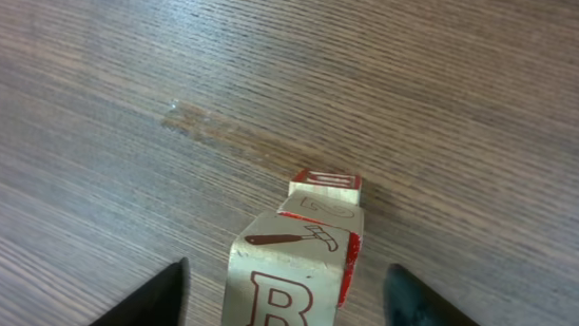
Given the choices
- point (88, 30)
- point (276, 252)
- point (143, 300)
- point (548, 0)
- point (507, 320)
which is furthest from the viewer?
point (88, 30)

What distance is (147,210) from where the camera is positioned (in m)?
0.203

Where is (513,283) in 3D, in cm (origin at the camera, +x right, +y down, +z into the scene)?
(10.6, 5.7, 16.3)

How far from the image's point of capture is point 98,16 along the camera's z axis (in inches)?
7.46

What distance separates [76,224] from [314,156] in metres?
0.161

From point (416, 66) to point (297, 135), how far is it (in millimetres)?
64

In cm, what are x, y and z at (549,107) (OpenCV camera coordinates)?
(11.3, -2.4, 14.7)

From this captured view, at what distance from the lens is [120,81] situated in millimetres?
193

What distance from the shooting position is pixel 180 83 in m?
0.184

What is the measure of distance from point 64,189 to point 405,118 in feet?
0.683

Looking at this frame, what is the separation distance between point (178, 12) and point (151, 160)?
0.274 feet

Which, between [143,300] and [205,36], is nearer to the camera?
[143,300]

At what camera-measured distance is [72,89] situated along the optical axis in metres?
0.201

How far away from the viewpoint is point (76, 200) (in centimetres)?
21.5

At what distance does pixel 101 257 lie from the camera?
8.55 inches

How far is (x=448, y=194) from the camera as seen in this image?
0.162m

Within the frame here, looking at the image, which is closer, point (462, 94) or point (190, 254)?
point (462, 94)

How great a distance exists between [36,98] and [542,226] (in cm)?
28.6

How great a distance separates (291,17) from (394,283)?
0.130 metres

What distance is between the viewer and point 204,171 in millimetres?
190

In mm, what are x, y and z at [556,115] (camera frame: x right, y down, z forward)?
(115, -21, 147)

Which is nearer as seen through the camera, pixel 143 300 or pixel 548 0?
pixel 143 300

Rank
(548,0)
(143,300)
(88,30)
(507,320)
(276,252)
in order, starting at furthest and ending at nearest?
(88,30), (507,320), (548,0), (276,252), (143,300)
